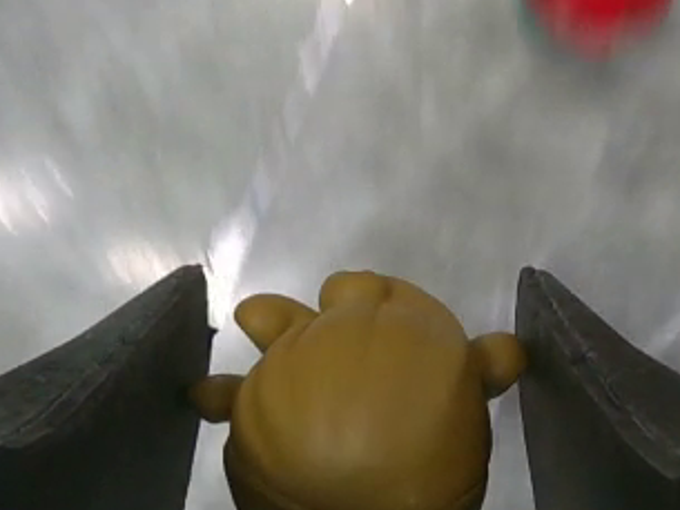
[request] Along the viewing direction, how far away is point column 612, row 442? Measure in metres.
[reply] 0.082 metres.
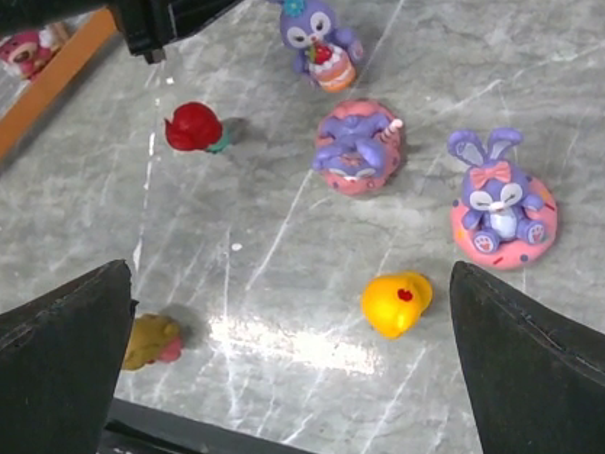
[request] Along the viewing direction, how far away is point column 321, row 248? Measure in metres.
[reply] 0.401 metres.
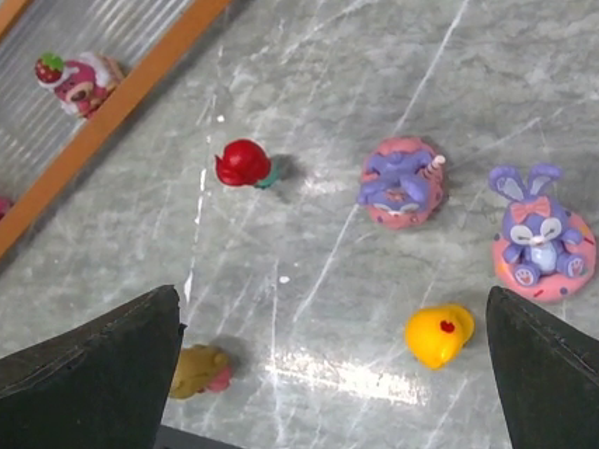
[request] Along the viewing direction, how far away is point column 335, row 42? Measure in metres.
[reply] 0.420 metres.
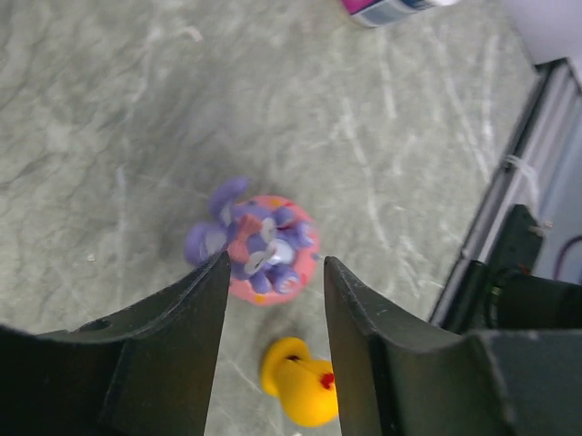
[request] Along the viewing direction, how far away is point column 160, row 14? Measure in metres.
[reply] 0.183 metres.
